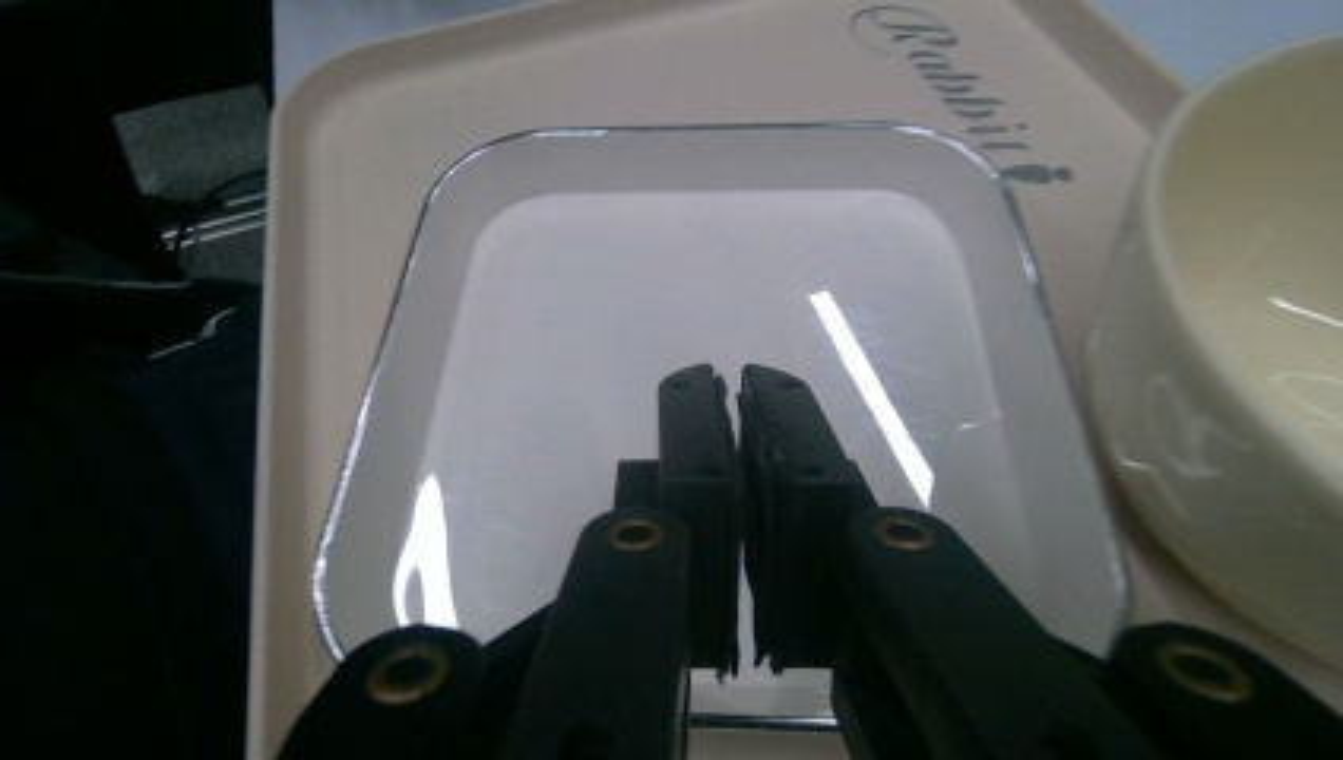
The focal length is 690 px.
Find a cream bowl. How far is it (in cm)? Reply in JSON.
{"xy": [1252, 318], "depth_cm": 17.1}
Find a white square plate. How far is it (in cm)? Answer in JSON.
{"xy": [635, 270], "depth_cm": 19.3}
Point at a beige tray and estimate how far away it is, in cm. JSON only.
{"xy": [365, 96], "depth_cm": 24.1}
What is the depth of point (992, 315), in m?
0.177
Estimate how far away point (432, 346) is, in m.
0.184
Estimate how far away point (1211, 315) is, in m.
0.172
